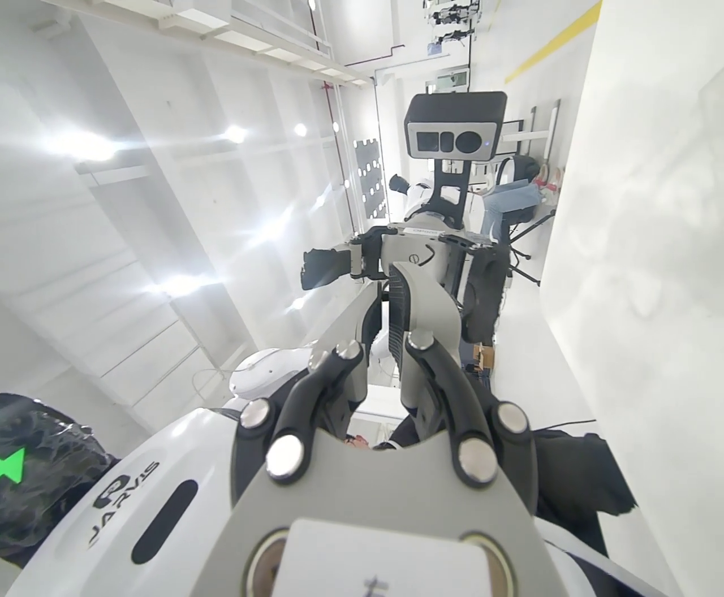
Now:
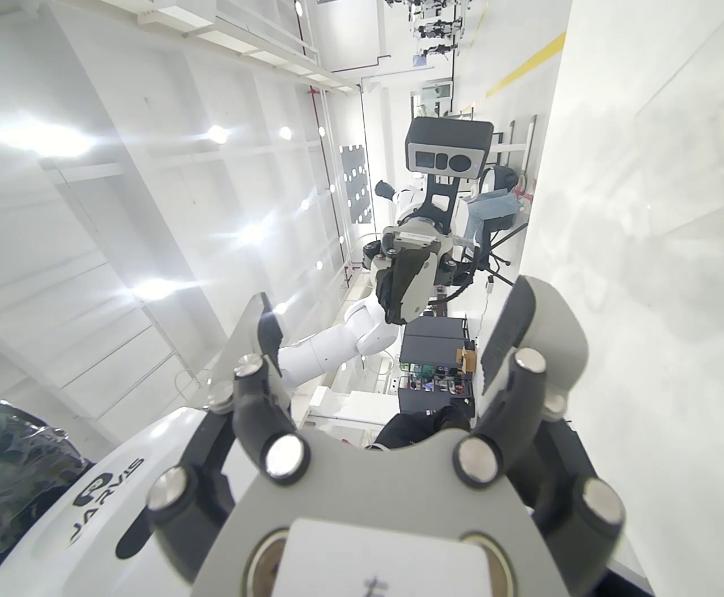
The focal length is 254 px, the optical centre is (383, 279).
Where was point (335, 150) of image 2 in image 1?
[349, 145]
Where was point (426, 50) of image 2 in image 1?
[441, 37]
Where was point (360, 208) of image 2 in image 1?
[374, 203]
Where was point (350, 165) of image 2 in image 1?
[365, 160]
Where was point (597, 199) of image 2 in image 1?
[644, 187]
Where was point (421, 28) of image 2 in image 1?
[435, 14]
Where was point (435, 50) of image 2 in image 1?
[450, 36]
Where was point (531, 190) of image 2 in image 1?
[555, 180]
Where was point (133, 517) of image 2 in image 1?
[148, 521]
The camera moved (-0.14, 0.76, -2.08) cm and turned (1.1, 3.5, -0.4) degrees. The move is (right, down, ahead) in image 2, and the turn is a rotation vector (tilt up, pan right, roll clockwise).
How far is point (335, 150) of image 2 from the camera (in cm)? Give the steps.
Match in image 1: (349, 145)
Lens distortion: small
Corrected for the turn = (349, 145) rotated by (-1.1, -3.5, 0.4) degrees = (334, 150)
Shift in x = 334 − 335 = -1 px, too small to triangulate
Estimated depth ≈ 644.0 cm
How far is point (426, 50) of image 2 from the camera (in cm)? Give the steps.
Match in image 1: (441, 37)
Lens distortion: small
Corrected for the turn = (441, 37) rotated by (-1.1, -3.5, 0.4) degrees = (426, 49)
Shift in y = 49 − 50 = -1 px, too small to triangulate
Estimated depth ≈ 541.5 cm
